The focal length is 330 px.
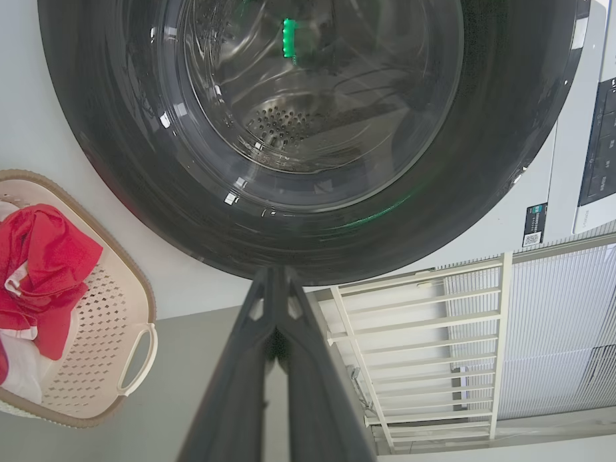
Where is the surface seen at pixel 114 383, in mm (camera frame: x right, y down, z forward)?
(-256, 203, 406)

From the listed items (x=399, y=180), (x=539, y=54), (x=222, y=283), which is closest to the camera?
(x=539, y=54)

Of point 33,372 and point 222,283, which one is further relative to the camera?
point 222,283

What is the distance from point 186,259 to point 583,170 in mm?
534

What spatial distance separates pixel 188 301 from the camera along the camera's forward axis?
54.3cm

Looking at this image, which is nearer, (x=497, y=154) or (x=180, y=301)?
(x=497, y=154)

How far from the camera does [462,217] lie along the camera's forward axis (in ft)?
1.238

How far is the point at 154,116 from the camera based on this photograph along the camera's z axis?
0.334 m

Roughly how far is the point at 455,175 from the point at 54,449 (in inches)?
25.17

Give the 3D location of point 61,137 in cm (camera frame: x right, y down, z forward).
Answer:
(-30.8, -11.7, 36.8)

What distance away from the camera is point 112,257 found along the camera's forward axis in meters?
0.461

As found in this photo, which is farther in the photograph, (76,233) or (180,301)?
(180,301)

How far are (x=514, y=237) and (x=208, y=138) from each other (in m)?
0.424

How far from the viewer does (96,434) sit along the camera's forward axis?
489 mm

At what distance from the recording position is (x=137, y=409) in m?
0.576

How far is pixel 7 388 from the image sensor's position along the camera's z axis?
30.1 cm

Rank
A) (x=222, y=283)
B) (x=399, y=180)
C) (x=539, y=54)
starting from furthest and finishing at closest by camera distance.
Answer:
1. (x=222, y=283)
2. (x=399, y=180)
3. (x=539, y=54)

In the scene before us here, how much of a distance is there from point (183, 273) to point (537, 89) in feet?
1.614

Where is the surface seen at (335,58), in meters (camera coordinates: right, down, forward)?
(0.031, -0.192, 0.358)

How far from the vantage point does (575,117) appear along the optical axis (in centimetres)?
36.5

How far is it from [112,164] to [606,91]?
1.775ft

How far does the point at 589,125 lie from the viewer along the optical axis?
372mm

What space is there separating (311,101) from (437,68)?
13.7 cm
